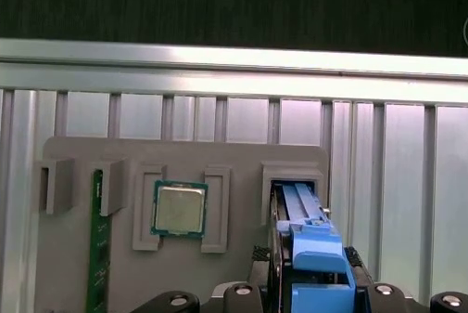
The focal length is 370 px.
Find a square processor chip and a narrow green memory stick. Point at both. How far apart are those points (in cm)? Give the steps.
Square processor chip: pixel (179, 210), depth: about 24.9 cm
Narrow green memory stick: pixel (100, 249), depth: about 24.5 cm
Offset across the image: about 5.8 cm
Depth offset = 24.9 - 24.5 = 0.4 cm
Total distance = sqrt(offset across the image^2 + depth offset^2) = sqrt(5.8^2 + 0.4^2) = 5.8 cm
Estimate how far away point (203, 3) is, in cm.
109.2
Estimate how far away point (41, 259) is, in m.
0.260
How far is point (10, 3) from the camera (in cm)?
107.7
